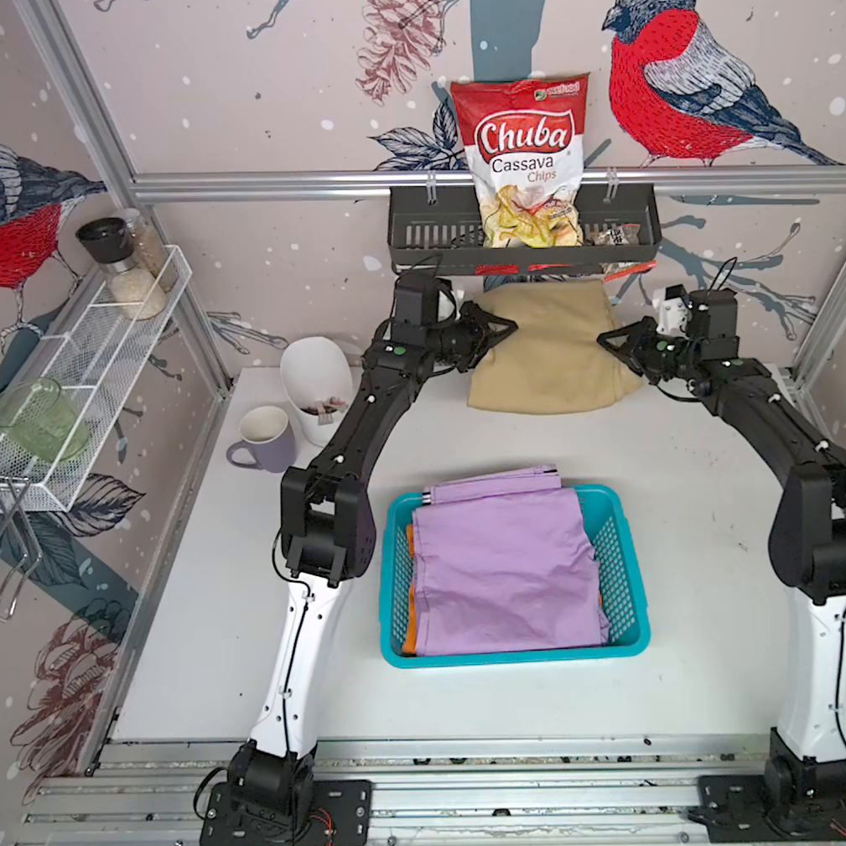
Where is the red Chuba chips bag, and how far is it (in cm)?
(524, 136), 81.4 cm
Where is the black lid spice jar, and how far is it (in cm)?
(111, 242), 79.8 cm
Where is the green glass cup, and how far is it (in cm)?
(38, 410), 70.0 cm
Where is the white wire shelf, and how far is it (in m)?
(42, 449), 0.683 m
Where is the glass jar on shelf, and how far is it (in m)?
(141, 292), 0.842 m
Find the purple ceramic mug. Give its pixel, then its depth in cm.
(266, 431), 106.8 cm
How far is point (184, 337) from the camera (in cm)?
115.2
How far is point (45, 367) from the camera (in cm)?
74.8
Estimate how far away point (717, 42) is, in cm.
83.6
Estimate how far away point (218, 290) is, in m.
1.13
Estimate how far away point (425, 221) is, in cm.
95.6
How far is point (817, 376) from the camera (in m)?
1.24
